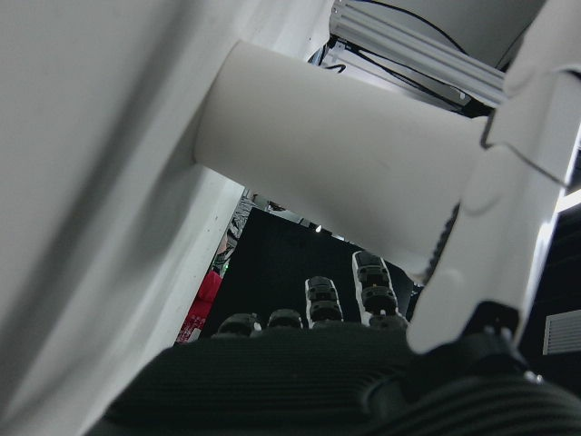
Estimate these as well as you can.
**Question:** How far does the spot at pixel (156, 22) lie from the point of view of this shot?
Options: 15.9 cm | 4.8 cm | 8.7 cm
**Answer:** 8.7 cm

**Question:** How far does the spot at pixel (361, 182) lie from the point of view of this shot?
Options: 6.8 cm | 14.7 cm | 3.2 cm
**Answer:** 14.7 cm

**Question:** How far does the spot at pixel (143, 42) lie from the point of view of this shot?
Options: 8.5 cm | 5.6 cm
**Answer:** 8.5 cm

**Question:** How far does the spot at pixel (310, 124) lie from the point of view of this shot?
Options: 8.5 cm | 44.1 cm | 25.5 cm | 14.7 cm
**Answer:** 14.7 cm

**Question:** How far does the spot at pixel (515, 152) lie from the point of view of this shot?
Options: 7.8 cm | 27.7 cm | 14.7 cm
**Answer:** 7.8 cm

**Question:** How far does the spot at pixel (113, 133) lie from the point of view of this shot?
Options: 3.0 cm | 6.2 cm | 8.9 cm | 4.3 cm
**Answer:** 8.9 cm

